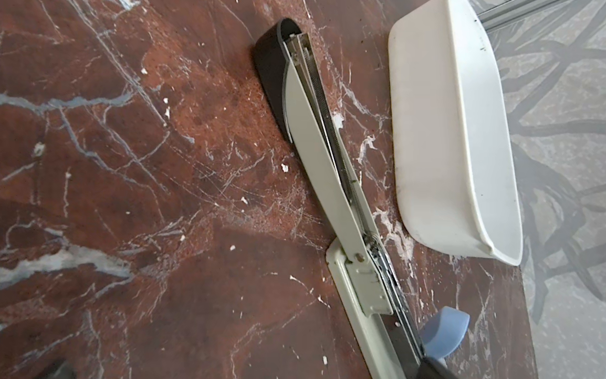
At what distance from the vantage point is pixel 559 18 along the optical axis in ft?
2.57

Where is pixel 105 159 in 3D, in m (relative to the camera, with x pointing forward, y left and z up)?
(0.134, 0.082, 0.012)

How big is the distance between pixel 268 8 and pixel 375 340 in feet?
0.74

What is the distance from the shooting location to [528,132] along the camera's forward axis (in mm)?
791

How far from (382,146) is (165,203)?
0.23 metres

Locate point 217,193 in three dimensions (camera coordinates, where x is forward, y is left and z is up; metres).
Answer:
(0.178, 0.045, -0.002)

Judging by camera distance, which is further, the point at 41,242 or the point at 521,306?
the point at 521,306

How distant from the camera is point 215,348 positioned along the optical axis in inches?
6.50

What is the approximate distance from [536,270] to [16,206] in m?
0.84

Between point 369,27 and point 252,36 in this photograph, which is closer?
point 252,36

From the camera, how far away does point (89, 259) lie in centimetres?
12.4

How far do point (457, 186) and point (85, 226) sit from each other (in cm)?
26.6

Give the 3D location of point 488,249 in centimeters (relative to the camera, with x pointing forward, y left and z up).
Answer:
(31.3, -14.3, -4.4)

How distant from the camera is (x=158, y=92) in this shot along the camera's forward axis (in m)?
0.16

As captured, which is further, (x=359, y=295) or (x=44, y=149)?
(x=359, y=295)

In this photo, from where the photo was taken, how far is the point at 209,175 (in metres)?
0.18

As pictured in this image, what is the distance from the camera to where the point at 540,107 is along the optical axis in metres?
0.78

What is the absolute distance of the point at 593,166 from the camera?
2.387 ft

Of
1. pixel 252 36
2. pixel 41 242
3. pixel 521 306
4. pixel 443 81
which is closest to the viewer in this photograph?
pixel 41 242

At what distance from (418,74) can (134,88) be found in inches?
10.68

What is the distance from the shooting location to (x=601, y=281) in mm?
701

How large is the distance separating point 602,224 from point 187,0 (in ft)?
2.59

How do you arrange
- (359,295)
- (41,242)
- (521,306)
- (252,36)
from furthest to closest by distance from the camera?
(521,306) → (359,295) → (252,36) → (41,242)
